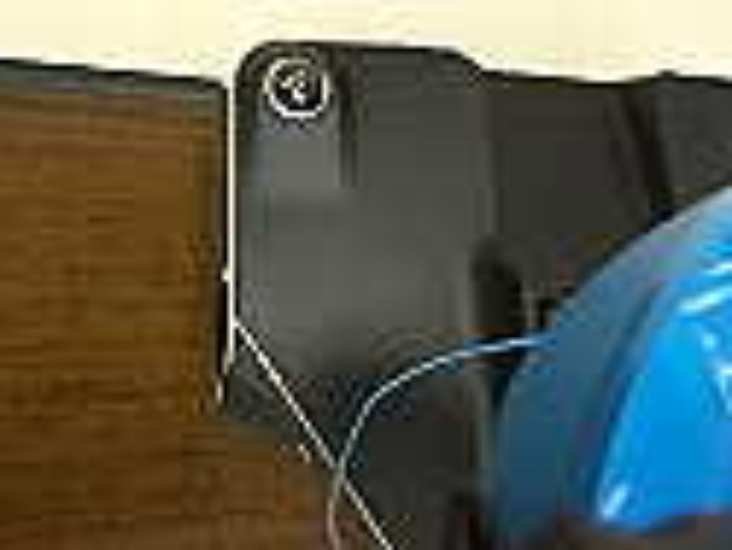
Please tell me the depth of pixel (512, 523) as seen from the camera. ~13.9 centimetres
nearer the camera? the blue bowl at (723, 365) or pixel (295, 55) the blue bowl at (723, 365)
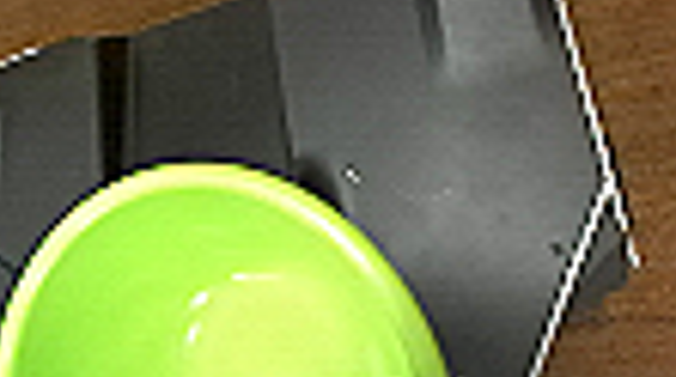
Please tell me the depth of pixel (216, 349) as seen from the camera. ~17.1 centimetres
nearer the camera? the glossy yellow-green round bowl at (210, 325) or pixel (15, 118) the glossy yellow-green round bowl at (210, 325)
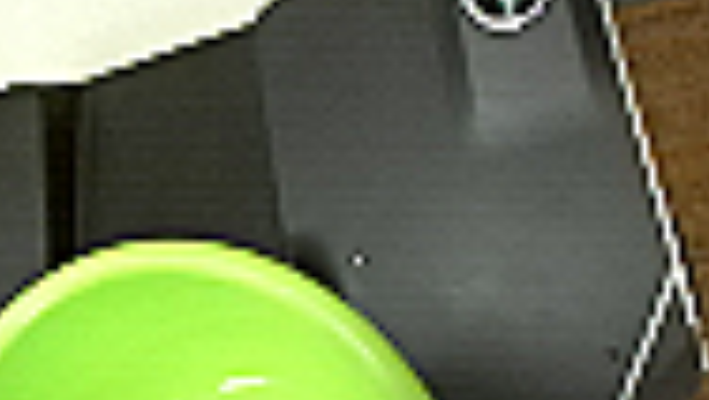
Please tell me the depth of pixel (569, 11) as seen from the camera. ~42.5 centimetres
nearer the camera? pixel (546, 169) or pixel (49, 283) pixel (49, 283)
